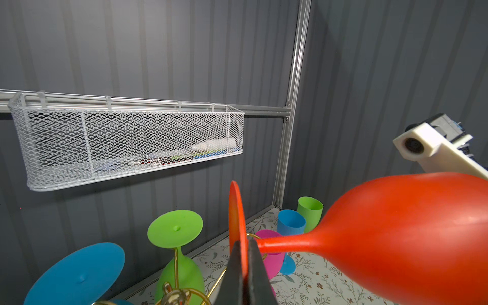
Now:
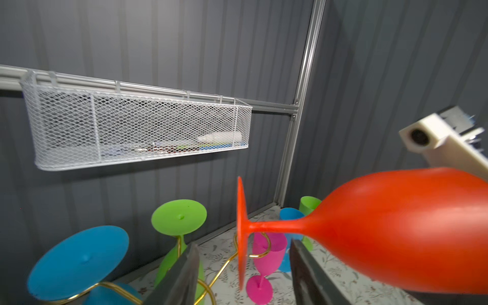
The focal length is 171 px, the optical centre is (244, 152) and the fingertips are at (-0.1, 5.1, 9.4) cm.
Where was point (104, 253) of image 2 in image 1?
[98, 272]
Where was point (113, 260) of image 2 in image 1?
[110, 278]
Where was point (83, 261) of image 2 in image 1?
[79, 281]
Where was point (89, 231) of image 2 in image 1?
[84, 250]
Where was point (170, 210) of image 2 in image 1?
[166, 222]
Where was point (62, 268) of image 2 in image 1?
[56, 291]
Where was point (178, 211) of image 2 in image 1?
[173, 222]
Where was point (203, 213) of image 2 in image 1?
[200, 223]
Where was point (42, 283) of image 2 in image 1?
out of view
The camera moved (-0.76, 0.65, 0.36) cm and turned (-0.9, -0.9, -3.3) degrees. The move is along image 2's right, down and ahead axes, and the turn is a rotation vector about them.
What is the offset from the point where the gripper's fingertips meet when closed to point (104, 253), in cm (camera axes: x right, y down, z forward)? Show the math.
Same point in image 1: (98, 272)
Lens distortion: small
Corrected for the turn = (98, 272) rotated by (0.9, 0.9, 3.3) degrees = (98, 258)
Shift in x = 98 − 104 = -6 px, too small to triangulate
Estimated depth ≈ 18.2 cm
Right of the camera ≈ -15.0 cm
Down from the camera ≈ 10.1 cm
From the fingertips = (right, down, depth) − fingertips = (-15.0, 10.1, 18.2) − (-0.1, 5.1, 9.4) = (-14.9, 5.0, 8.8) cm
Between the fingers? no
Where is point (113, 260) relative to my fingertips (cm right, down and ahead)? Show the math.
Same point in image 1: (110, 278)
Lens distortion: small
Corrected for the turn = (110, 278) rotated by (0.9, 0.9, 3.3) degrees = (109, 265)
Shift in y = 265 − 260 = 5 px, too small to triangulate
Estimated depth ≈ 17.5 cm
Right of the camera ≈ -13.4 cm
Down from the camera ≈ 10.3 cm
From the fingertips = (right, down, depth) − fingertips = (-13.4, 10.3, 17.5) − (-0.1, 5.1, 9.4) = (-13.3, 5.2, 8.1) cm
Between the fingers? no
